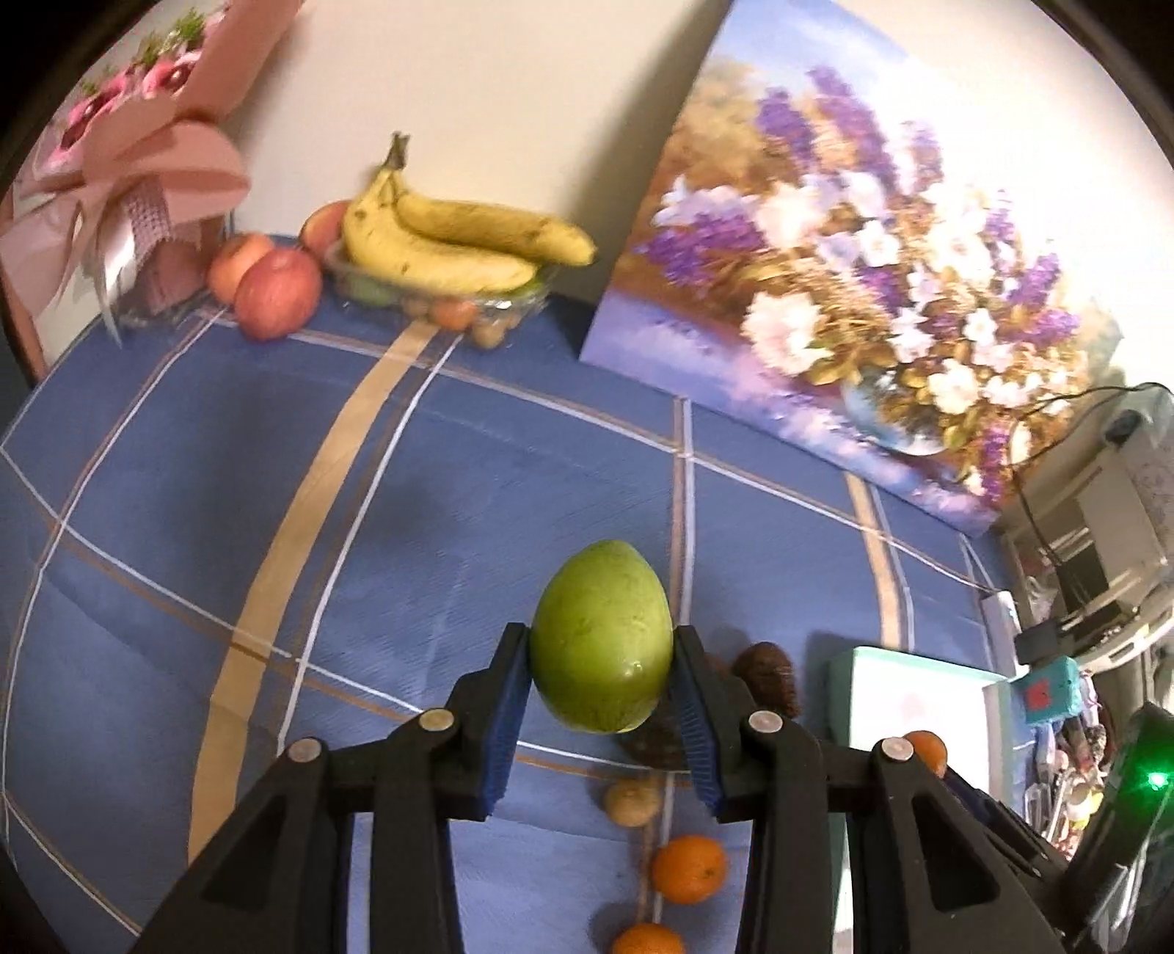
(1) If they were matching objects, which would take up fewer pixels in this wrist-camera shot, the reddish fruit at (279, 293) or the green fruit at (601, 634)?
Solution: the reddish fruit
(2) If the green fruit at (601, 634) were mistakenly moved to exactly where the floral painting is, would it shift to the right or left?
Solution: right
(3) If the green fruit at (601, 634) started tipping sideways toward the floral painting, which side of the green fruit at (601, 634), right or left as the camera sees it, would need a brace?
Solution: right
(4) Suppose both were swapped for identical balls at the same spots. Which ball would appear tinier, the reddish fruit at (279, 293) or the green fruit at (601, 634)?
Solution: the reddish fruit
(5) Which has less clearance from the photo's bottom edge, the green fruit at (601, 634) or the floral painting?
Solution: the green fruit
